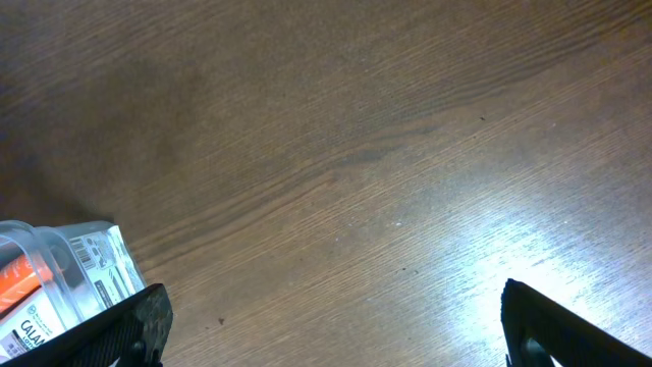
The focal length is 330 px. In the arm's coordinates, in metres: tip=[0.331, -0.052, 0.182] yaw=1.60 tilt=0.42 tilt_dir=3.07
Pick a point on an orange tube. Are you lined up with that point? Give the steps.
Orange tube: at (18, 279)
Where the gripper would land: (313, 221)
Offset right in the image ≈ -0.224 m
Offset up in the image ≈ -0.040 m
Image right, in the arm's axes = (cos(yaw), sin(yaw)) = (cos(1.60), sin(1.60)) = (-0.029, 1.000)
Image up, in the arm's axes = (-sin(yaw), cos(yaw)) = (-1.000, -0.029)
Move = offset right × image right + offset up × image up = -0.224 × (-0.029, 1.000) + (-0.040) × (-1.000, -0.029) = (0.046, -0.223) m
Goal = tip + move = (0.331, -0.052) + (0.046, -0.223) = (0.377, -0.275) m
Distance to move = √(0.046² + (-0.223)²) = 0.228 m
Lined up (within 0.02 m)? 0.228 ≥ 0.02, so no
